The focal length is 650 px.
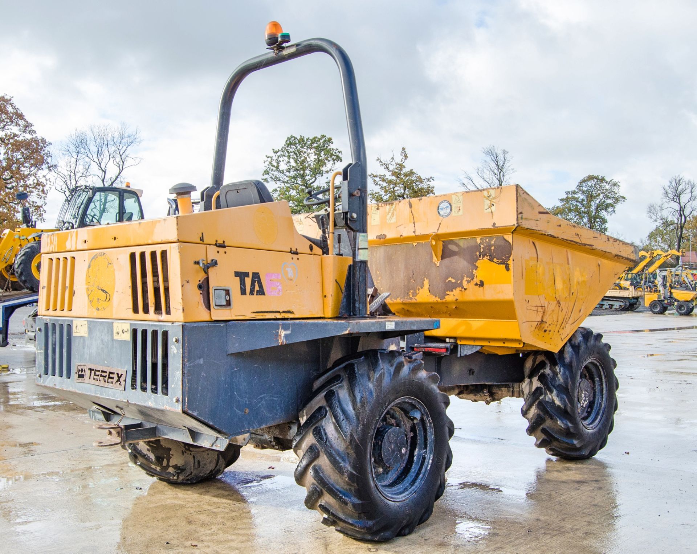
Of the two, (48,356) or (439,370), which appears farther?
(439,370)

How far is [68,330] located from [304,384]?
1461mm

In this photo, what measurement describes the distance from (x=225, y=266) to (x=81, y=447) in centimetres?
360

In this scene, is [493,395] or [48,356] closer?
[48,356]

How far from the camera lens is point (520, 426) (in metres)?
7.09

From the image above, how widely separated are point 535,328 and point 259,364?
101 inches

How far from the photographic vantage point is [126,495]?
4.67 meters

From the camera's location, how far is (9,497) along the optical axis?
179 inches

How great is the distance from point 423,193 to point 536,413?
26224mm

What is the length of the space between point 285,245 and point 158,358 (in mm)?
974

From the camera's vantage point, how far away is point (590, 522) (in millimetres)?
4113

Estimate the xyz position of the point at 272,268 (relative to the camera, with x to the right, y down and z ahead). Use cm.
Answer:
(-43, -5, 366)

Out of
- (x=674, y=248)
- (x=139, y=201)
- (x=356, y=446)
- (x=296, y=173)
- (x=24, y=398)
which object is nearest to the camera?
(x=356, y=446)

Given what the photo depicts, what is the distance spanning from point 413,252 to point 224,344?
97.3 inches

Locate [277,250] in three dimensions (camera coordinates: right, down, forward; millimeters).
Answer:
(-404, -154, 3699)

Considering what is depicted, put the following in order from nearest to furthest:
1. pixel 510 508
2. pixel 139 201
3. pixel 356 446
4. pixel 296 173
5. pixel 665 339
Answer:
pixel 356 446 → pixel 510 508 → pixel 139 201 → pixel 665 339 → pixel 296 173

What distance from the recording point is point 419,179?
31328mm

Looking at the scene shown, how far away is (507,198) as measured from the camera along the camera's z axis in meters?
4.82

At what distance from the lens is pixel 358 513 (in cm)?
360

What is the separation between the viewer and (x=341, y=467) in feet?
11.7

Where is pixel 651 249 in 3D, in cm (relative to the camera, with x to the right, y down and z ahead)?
(3199, -296, 6831)

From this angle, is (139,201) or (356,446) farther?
(139,201)

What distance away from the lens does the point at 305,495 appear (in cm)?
414
